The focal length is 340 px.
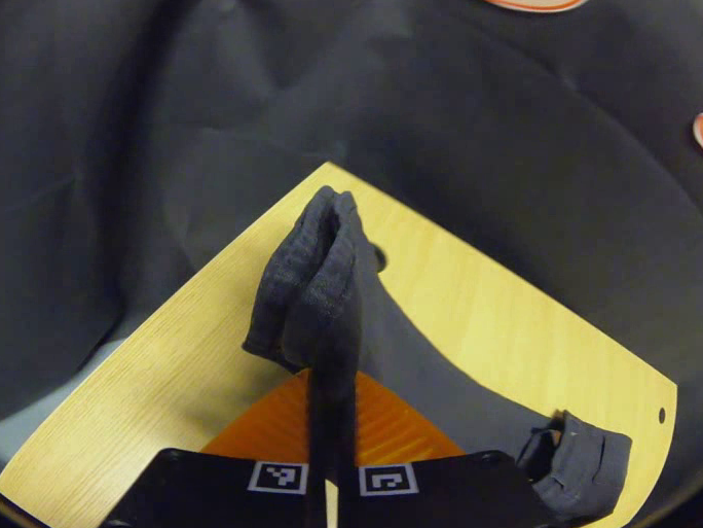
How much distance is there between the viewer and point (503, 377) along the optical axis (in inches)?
15.07

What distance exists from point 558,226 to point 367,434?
0.472 metres

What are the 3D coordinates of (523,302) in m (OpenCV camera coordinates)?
(0.275, 0.073, 0.473)

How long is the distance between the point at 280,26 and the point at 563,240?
57.3 centimetres

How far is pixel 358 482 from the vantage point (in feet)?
0.219

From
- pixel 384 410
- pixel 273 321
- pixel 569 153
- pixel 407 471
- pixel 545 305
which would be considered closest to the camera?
pixel 407 471

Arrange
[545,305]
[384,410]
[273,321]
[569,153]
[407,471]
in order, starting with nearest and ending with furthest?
[407,471]
[384,410]
[273,321]
[569,153]
[545,305]

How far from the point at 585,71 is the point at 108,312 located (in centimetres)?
98.4

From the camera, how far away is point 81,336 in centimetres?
52.8

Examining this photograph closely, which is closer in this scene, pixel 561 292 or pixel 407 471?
pixel 407 471

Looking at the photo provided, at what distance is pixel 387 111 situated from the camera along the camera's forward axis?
1.408ft

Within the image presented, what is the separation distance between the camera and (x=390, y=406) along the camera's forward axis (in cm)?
11.1

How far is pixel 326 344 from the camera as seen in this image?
0.133 m

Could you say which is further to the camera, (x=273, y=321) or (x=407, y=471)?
(x=273, y=321)

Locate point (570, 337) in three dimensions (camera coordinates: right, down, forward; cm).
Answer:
(38.2, 15.2, 47.0)

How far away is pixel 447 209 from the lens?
0.511 metres

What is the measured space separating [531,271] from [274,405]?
532 millimetres

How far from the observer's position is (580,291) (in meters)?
0.492

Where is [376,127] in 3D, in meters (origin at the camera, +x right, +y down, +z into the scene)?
(0.040, -0.232, 0.455)

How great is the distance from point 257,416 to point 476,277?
43.1 centimetres

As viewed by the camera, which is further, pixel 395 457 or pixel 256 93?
pixel 256 93

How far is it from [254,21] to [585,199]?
0.581m

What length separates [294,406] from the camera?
0.107 meters
